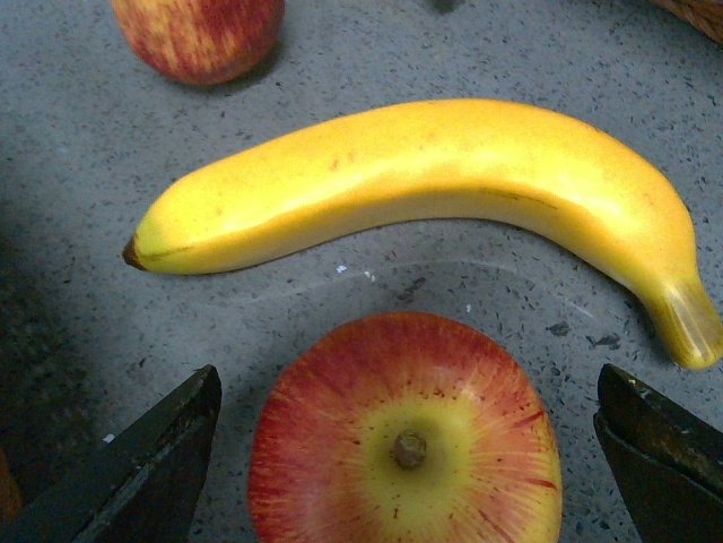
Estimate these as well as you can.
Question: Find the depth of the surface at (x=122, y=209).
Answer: I'd estimate 179 mm.

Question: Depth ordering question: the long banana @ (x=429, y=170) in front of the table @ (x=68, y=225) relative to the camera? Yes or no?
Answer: yes

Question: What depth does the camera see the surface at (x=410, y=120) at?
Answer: 145 mm from the camera.

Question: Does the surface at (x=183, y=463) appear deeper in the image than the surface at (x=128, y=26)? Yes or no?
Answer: no

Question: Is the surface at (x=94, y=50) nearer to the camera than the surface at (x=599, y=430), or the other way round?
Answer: Looks like the surface at (x=599, y=430).

